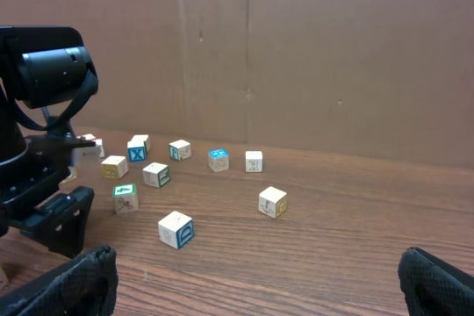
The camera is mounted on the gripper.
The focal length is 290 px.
1. Suppose a sheet of paper hides the photo's right half. Would most of the pale cube at (156, 171) be hidden?
No
2. If the pale cube at (156, 171) were slid straight up to the top edge of the photo, would it still be in the right half?
No
